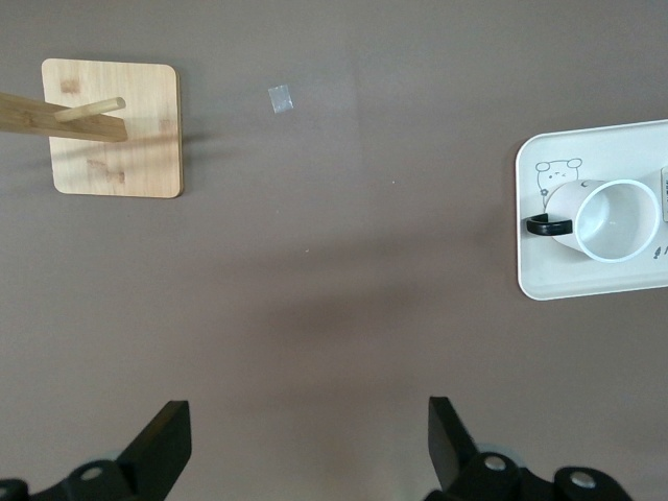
| larger camera distance the spot at [381, 132] or the spot at [89, 473] | the spot at [381, 132] |
| camera range to the spot at [82, 31] | 48.1cm |
| line length the spot at [89, 473] to the spot at [82, 31] | 55.3cm |
| spatial distance the spot at [102, 36] to the spot at [381, 132] | 35.5cm |
| sensor-to-spot at [303, 429] distance | 59.7cm |
| the spot at [303, 429]–the spot at [478, 482] distance | 54.7cm |
